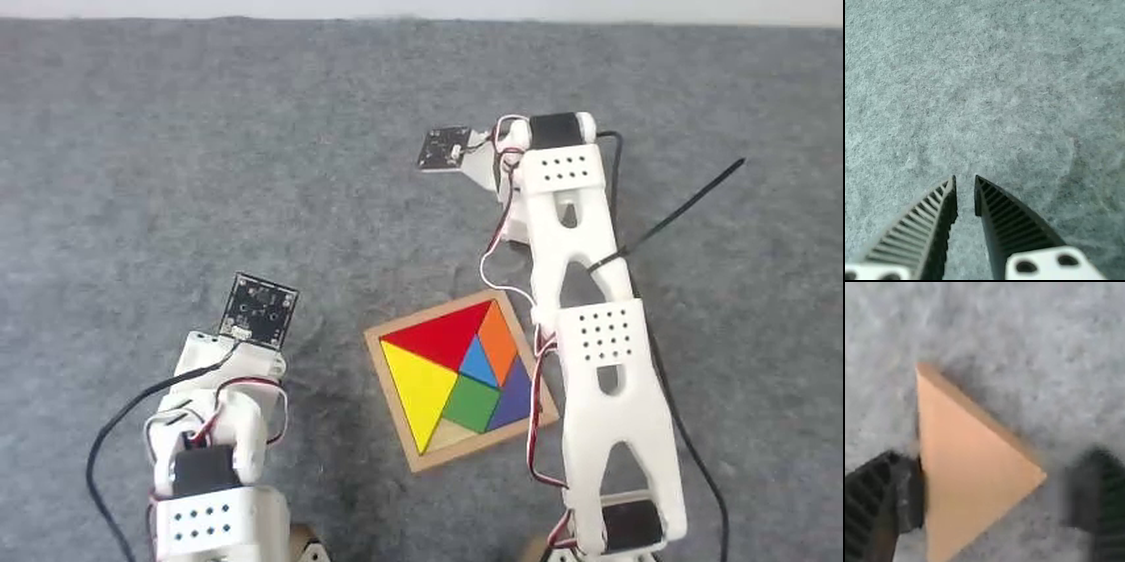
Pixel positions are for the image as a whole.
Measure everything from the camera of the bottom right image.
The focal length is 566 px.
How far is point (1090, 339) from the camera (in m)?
0.107
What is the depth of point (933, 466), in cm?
11.2
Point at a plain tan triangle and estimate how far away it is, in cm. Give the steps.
Pixel: (967, 461)
Opposite edges: (923, 466), (1038, 459)
Apparent size = √((1038 − 923)² + (466 − 459)²) = 115 px
True size ≈ 2.3 cm
Distance = focal length × true size / apparent size = 566 × 2.3 / 115 = 11.3 cm
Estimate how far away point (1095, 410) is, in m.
0.114
